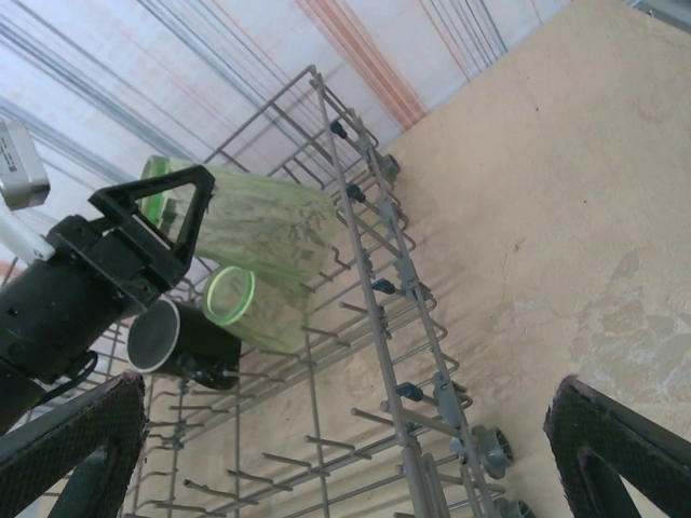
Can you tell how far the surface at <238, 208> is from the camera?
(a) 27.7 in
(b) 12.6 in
(b) 12.6 in
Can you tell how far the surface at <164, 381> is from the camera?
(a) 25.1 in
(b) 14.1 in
(a) 25.1 in
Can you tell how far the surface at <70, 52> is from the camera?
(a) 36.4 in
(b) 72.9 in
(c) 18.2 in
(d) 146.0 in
(c) 18.2 in
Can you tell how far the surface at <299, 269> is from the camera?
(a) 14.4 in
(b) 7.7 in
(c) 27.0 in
(a) 14.4 in
